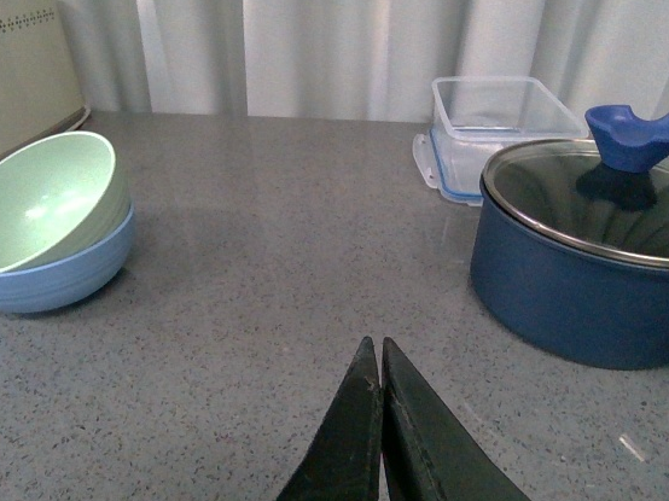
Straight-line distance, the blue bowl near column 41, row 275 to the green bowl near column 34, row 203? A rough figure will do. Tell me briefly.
Roughly 117 millimetres in a straight line.
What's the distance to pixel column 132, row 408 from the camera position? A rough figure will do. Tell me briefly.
About 273 millimetres from the camera.
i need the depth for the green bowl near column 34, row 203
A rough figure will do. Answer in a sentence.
It's about 379 millimetres away.
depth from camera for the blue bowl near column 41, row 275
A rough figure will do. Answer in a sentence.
That's 294 millimetres.
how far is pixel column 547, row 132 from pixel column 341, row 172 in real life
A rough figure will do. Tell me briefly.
Around 249 millimetres, point to point.
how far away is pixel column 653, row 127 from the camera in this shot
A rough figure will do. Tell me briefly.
288 millimetres, roughly.
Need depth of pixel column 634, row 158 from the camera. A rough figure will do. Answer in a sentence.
The depth is 288 millimetres.
